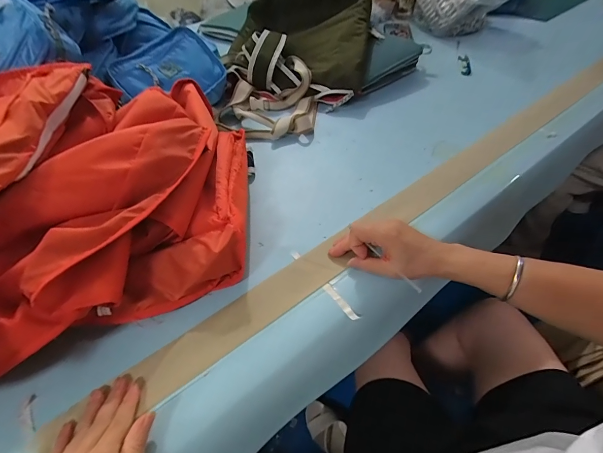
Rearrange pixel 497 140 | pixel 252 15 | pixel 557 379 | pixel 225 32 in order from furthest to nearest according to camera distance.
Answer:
pixel 225 32
pixel 252 15
pixel 497 140
pixel 557 379

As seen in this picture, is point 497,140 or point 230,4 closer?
point 497,140

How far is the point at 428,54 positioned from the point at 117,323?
0.824 meters

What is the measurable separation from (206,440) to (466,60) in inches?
37.28

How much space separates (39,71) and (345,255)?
1.544ft

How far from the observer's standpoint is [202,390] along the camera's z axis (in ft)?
1.160

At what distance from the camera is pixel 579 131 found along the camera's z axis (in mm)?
621

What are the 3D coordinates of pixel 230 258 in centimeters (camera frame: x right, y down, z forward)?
(-8.9, 4.0, 40.5)

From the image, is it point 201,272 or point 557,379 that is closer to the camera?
point 201,272

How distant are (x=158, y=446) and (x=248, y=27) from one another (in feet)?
3.036

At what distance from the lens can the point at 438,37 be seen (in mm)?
899

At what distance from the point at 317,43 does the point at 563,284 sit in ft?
2.263

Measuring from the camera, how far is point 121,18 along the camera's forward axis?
67.6 centimetres

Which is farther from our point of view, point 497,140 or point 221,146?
point 497,140

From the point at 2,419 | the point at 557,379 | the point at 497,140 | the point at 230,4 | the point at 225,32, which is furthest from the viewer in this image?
the point at 230,4

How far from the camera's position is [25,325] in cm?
31.5

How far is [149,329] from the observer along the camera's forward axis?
405 mm

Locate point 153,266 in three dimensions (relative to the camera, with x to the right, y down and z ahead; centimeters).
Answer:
(-18.4, 5.0, 40.1)

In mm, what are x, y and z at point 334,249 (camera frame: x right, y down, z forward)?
(46, 32, 456)

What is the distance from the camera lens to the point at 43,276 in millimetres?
314

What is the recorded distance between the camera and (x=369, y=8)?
0.708 meters

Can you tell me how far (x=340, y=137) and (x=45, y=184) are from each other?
48.0 cm

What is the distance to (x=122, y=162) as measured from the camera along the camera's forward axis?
38.8cm
